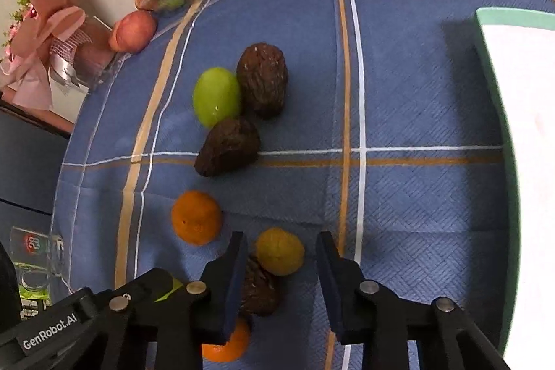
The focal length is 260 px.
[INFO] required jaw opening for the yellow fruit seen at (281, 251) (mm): 27
